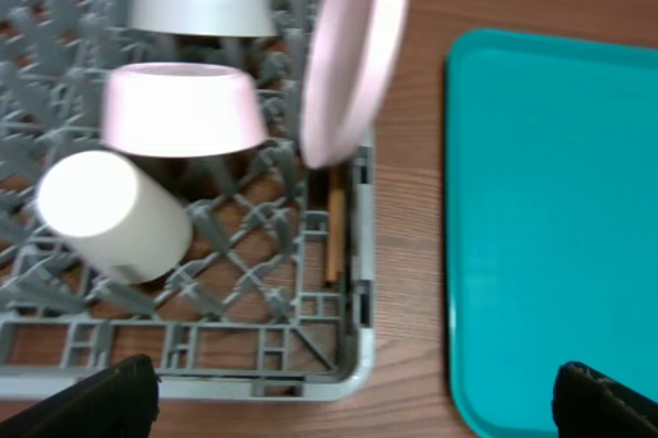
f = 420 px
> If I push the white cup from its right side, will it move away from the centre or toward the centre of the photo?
away from the centre
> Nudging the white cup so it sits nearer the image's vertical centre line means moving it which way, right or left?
right
